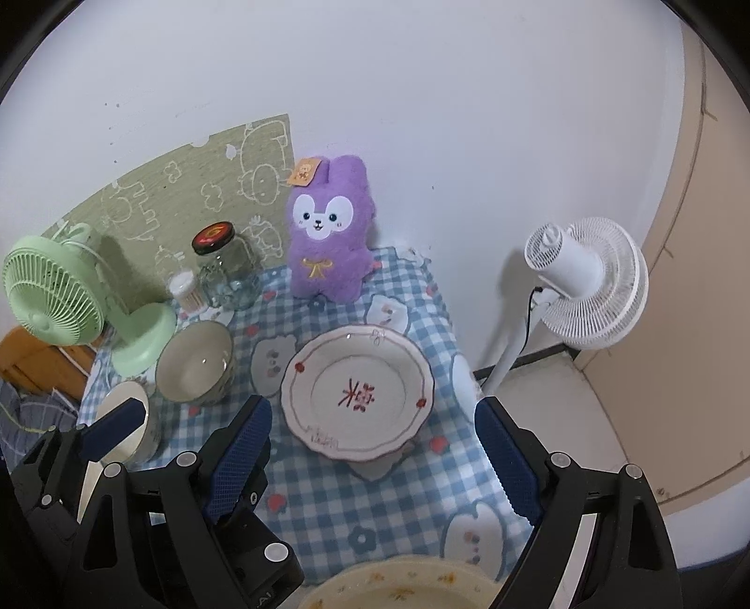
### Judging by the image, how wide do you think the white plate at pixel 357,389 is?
174 millimeters wide.

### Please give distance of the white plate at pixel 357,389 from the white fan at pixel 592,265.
It's about 476 millimeters.

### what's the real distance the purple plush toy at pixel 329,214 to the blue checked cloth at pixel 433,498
Roughly 372 millimeters in a straight line.

